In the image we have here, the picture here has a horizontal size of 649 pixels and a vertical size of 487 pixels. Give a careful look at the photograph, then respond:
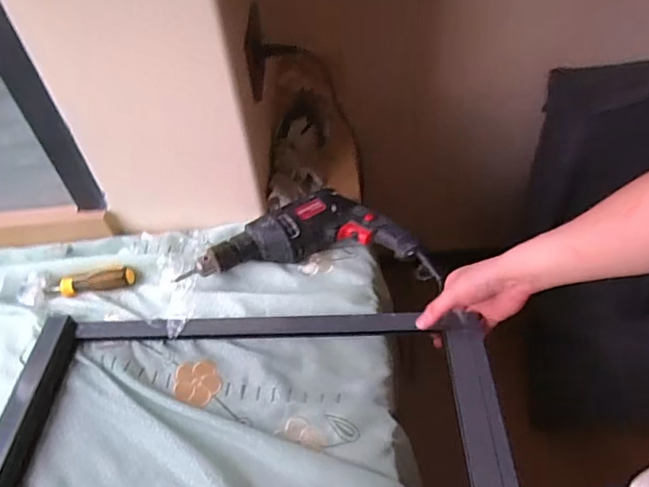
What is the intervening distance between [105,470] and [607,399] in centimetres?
136.8

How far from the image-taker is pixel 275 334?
2.086 ft

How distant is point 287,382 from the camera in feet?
1.945

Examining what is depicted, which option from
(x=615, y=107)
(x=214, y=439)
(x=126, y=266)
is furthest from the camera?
(x=615, y=107)

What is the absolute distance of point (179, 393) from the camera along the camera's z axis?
597 millimetres

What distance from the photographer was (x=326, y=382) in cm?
59.3

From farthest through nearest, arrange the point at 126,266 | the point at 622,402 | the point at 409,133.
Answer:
the point at 409,133
the point at 622,402
the point at 126,266

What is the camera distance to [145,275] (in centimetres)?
71.6

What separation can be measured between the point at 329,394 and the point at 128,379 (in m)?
0.251

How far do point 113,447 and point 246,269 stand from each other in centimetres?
28.3

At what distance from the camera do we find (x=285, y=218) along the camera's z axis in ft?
2.277

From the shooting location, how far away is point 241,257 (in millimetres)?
704

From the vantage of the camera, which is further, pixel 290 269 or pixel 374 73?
pixel 374 73

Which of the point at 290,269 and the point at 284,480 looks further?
the point at 290,269

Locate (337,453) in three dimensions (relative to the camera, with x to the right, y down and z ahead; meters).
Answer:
(0.014, 0.231, 0.535)

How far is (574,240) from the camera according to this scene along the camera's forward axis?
19.65 inches

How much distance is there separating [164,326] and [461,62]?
1164 millimetres

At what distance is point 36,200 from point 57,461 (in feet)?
4.329

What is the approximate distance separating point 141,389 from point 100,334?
0.112 m

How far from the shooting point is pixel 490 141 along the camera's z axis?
65.36 inches

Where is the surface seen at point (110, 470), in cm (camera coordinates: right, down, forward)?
(-24.0, 25.5, 53.9)

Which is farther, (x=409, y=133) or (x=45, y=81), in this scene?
(x=409, y=133)

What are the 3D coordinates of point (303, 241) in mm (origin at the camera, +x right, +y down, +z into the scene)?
(-31, -3, 699)
